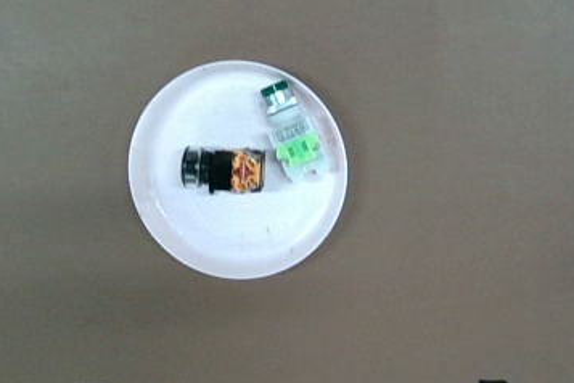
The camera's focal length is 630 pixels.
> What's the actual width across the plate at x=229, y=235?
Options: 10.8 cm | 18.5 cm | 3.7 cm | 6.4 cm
18.5 cm
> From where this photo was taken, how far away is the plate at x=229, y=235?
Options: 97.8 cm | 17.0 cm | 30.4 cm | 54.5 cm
54.5 cm
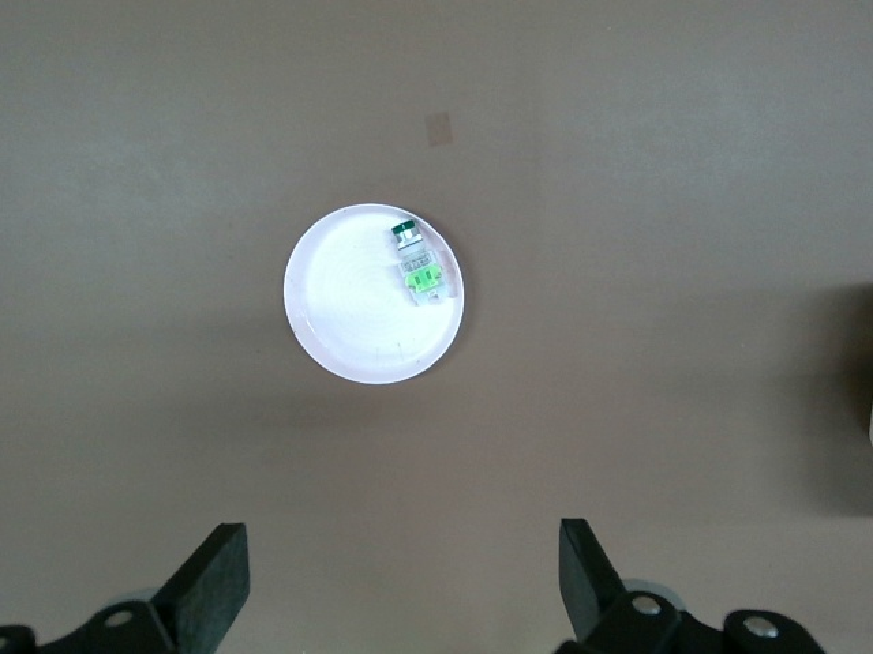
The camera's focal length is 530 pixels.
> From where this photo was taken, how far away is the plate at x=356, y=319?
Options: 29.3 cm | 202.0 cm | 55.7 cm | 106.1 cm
55.7 cm
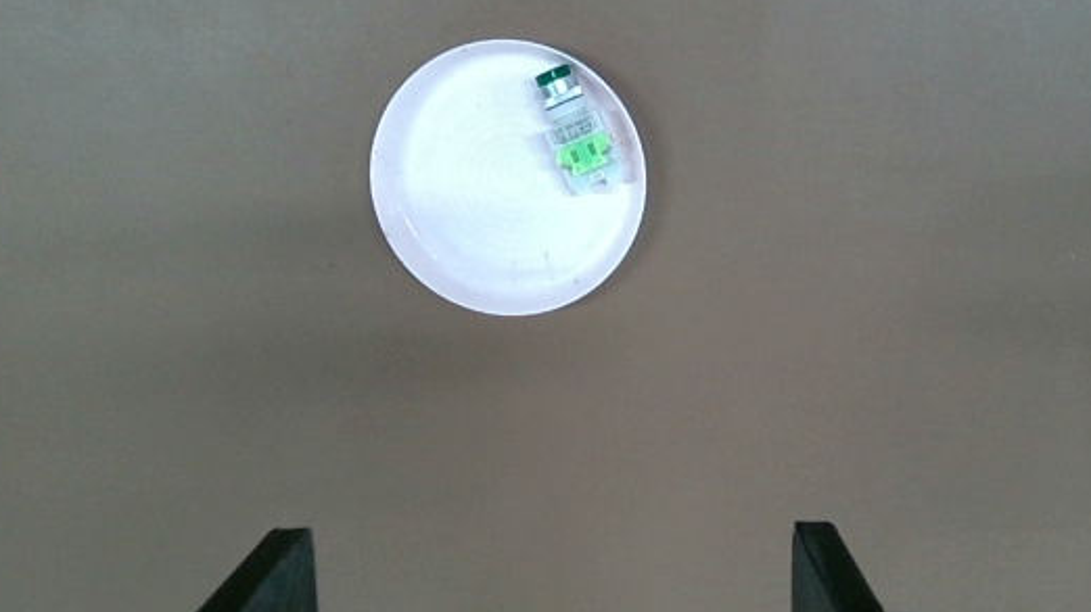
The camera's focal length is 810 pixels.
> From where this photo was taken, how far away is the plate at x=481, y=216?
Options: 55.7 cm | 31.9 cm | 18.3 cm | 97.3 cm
55.7 cm
